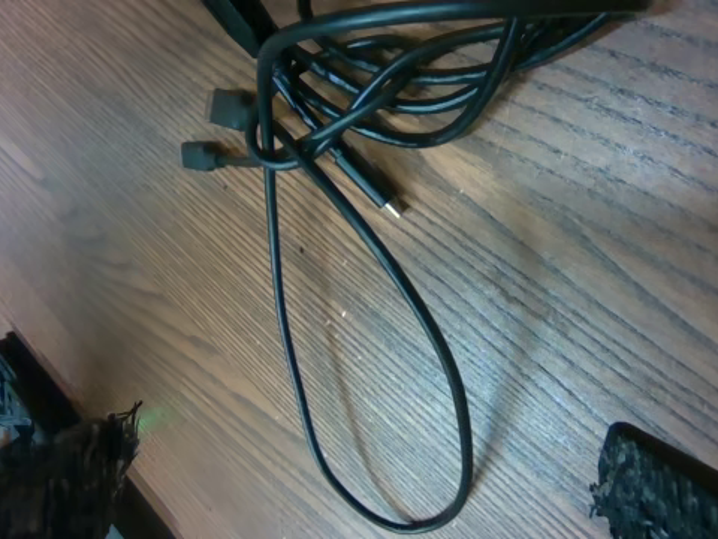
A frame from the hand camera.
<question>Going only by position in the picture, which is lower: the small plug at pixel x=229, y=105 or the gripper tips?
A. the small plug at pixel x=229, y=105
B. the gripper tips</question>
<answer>B</answer>
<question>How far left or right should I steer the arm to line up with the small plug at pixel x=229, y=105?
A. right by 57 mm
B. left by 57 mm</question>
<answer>B</answer>
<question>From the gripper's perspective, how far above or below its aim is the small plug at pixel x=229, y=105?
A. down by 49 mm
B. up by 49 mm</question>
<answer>B</answer>
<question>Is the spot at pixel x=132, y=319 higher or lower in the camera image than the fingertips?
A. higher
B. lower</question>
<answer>A</answer>
